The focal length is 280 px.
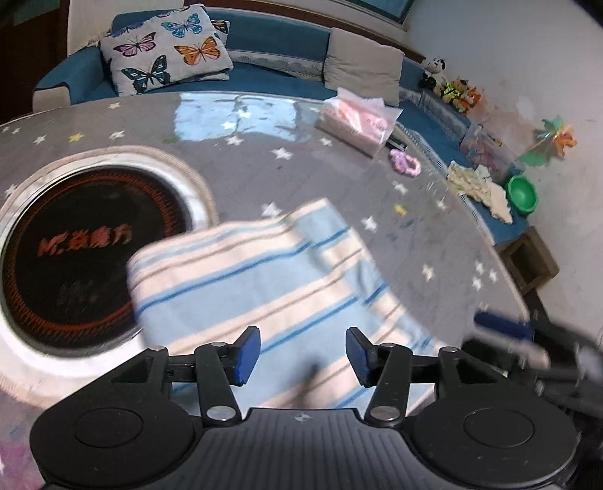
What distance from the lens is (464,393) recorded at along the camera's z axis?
6.0 centimetres

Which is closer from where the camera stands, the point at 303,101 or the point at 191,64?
the point at 303,101

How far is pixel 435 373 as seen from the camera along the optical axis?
92 millimetres

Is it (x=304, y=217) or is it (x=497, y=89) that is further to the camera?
(x=497, y=89)

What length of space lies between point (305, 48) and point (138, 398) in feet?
6.648

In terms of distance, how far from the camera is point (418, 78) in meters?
1.790

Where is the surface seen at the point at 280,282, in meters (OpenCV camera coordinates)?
(-0.019, 0.013, 0.232)

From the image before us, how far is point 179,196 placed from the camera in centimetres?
29.2

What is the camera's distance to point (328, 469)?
44 millimetres

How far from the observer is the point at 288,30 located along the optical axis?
4.316 ft

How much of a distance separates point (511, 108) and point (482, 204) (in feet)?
3.060

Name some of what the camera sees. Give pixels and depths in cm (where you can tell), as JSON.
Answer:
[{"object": "round black hotplate", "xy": [75, 248], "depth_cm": 21.6}, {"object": "pink tissue pack", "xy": [358, 120], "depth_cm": 43.6}, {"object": "butterfly cushion", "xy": [169, 49], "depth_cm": 95.3}, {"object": "grey star-patterned table", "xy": [338, 188], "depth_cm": 37.8}, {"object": "pink hair tie", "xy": [405, 162]}]

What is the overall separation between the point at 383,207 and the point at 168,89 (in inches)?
48.99

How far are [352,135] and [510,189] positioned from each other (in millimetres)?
1564

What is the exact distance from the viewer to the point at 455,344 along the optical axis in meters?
0.289

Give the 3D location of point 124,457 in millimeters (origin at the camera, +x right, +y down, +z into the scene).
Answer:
(-35, 37, 37)

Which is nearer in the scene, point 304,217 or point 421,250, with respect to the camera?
point 304,217

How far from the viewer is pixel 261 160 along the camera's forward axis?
1.197ft
